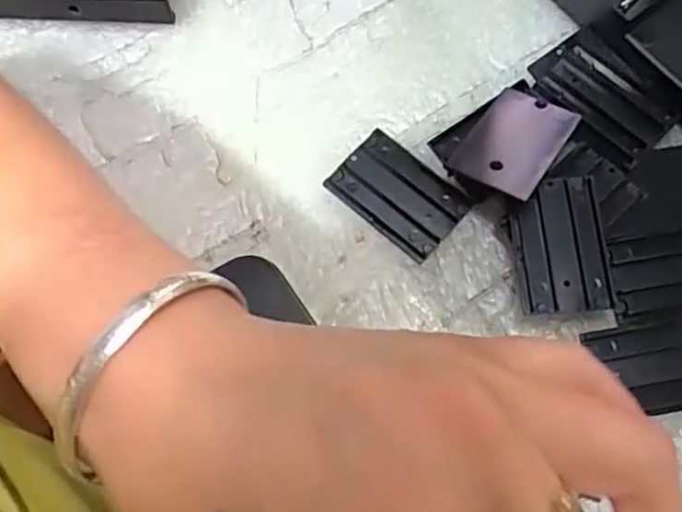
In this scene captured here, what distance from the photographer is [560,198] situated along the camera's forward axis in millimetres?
264

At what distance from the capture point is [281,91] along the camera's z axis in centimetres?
30.5

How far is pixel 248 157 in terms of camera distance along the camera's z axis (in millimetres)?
292

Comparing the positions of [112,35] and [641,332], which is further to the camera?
[112,35]

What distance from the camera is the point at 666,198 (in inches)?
10.54

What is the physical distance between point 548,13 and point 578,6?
0.015 meters

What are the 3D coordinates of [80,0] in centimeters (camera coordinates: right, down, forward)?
(-11.9, -11.6, 31.0)

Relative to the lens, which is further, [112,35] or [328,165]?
[112,35]

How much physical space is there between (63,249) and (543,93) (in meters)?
0.209

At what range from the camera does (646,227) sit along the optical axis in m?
0.265

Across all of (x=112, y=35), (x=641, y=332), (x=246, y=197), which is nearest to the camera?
(x=641, y=332)

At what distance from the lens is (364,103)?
29.9 cm

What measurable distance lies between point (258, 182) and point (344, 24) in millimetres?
89

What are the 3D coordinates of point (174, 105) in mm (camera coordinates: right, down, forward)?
(-76, -68, 307)

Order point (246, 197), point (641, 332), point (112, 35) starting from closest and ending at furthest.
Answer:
point (641, 332)
point (246, 197)
point (112, 35)

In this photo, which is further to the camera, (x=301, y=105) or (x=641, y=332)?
(x=301, y=105)

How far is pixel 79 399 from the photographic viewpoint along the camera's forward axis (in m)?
0.144

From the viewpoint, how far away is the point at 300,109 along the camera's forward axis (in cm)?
30.1

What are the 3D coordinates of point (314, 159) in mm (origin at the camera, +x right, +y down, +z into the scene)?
(-12, -42, 290)

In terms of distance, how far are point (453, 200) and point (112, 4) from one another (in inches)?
7.07

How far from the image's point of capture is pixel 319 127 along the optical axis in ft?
0.971

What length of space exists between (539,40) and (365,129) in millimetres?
92

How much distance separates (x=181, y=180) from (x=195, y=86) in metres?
0.048
